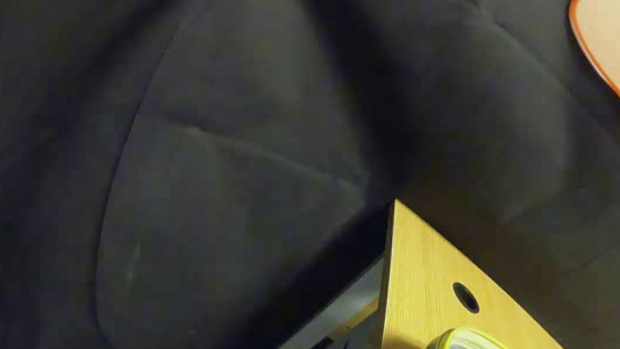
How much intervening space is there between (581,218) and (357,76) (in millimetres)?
397

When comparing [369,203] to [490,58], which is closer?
[490,58]

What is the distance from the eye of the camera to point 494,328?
1.503 feet

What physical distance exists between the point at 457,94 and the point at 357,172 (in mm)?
215

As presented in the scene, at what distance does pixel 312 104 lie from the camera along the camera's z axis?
542 millimetres

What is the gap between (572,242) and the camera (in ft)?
1.54

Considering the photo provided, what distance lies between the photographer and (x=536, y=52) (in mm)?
424

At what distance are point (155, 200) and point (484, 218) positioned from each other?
518 mm

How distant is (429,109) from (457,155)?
8.6 centimetres

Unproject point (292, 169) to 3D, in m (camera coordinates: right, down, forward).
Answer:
(-0.026, -0.010, 0.579)

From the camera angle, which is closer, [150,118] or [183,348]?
[150,118]

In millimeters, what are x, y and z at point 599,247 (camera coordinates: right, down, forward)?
(453, 82, 445)

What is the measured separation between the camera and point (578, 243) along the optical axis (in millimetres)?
465

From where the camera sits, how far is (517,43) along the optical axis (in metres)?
0.43

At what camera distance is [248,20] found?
488 mm

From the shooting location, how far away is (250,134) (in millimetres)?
542

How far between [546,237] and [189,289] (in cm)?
62.7

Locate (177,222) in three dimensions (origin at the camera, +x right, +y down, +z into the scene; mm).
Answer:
(-210, 80, 561)

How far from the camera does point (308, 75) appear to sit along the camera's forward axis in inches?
20.64

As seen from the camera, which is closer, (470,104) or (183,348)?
(470,104)

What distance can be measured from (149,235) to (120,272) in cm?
11.3
